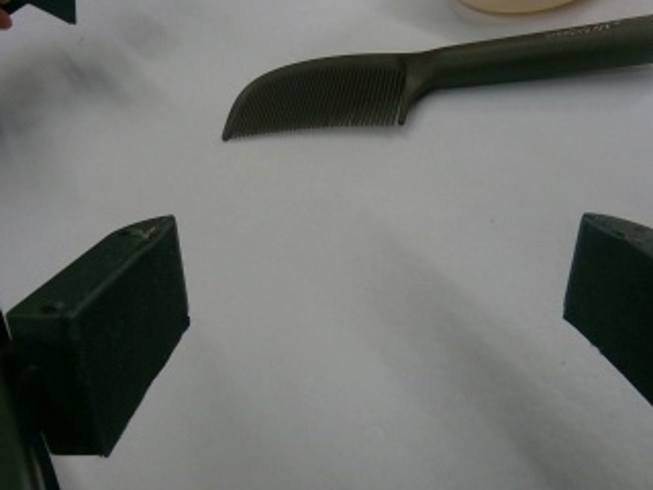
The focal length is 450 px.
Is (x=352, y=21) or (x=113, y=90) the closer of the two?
(x=352, y=21)

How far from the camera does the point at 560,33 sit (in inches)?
7.34

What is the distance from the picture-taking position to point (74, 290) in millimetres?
69

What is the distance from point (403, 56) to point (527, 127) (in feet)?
0.24

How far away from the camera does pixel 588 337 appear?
92 millimetres

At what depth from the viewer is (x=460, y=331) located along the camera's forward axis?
0.15 metres

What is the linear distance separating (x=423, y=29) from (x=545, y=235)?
14.9cm

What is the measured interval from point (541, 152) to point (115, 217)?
0.708ft

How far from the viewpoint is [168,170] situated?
0.25m

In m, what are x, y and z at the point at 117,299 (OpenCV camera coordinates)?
(-0.034, 0.009, 0.073)

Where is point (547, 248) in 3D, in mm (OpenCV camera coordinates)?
(80, 1, 157)

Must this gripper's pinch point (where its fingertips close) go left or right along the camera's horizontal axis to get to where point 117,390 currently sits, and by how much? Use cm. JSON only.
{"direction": "left", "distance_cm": 4.7}

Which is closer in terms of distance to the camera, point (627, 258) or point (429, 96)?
point (627, 258)

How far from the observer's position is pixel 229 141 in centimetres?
24.9

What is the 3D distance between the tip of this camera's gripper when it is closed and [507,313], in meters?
0.06

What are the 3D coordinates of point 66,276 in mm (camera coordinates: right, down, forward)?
(-43, 5, 74)

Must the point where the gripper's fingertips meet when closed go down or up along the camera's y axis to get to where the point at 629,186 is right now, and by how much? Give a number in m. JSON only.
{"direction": "up", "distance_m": 0.028}

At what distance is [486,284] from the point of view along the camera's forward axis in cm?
15.8

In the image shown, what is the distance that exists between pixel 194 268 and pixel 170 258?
0.399 feet

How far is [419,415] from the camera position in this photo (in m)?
0.14

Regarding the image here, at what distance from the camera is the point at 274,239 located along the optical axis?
7.90 inches

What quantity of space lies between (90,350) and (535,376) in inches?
4.91

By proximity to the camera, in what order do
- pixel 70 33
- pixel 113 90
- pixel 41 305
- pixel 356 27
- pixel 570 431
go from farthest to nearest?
pixel 70 33, pixel 113 90, pixel 356 27, pixel 570 431, pixel 41 305

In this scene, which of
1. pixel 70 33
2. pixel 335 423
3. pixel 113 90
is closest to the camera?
pixel 335 423

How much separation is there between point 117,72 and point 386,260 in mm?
275

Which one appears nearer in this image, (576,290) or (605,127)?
(576,290)

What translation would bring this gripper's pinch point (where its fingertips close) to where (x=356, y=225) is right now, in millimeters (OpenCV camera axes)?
(0, -15, 79)
